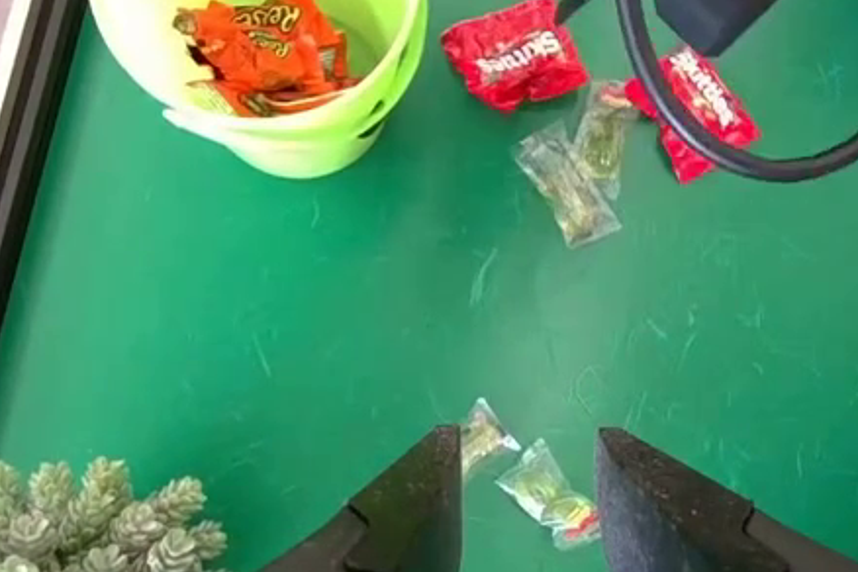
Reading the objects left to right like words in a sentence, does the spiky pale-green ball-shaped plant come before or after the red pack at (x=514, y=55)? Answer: before
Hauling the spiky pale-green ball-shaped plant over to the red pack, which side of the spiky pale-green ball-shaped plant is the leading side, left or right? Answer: right
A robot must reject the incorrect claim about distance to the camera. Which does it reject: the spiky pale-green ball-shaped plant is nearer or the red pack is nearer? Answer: the red pack is nearer
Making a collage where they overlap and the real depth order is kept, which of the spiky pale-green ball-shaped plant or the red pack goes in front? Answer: the spiky pale-green ball-shaped plant
